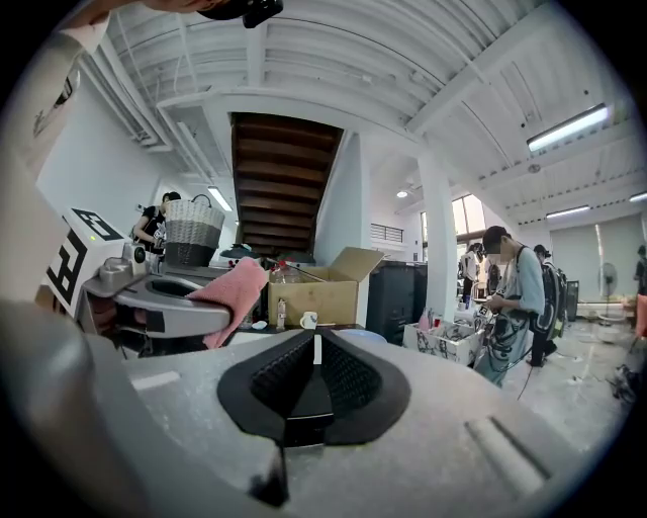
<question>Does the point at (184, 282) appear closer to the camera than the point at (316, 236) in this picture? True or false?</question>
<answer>true</answer>
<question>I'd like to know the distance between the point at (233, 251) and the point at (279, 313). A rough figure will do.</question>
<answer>1.3m</answer>
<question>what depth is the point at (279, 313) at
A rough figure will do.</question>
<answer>0.8m</answer>
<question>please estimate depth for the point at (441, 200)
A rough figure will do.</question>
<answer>1.3m</answer>
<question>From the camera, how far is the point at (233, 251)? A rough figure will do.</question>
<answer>1.7m</answer>
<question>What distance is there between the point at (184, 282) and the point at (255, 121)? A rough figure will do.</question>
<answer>2.0m</answer>
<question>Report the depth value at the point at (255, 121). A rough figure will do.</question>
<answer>1.3m</answer>
